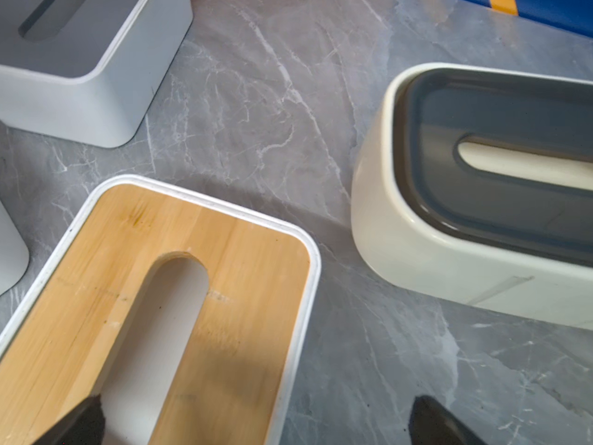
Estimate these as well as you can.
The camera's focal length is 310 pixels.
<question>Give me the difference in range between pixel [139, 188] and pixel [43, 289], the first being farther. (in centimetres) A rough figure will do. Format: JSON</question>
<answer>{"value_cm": 3}</answer>
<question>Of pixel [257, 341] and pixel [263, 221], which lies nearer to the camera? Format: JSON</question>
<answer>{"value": "pixel [257, 341]"}</answer>
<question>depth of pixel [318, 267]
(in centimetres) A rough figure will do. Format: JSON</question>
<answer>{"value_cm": 15}</answer>
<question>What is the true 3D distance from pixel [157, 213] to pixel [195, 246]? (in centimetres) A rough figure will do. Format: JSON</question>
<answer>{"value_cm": 3}</answer>
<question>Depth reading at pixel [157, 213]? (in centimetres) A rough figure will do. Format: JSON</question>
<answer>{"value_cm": 16}</answer>
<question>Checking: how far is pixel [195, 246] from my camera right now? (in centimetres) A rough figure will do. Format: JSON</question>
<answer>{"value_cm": 15}</answer>
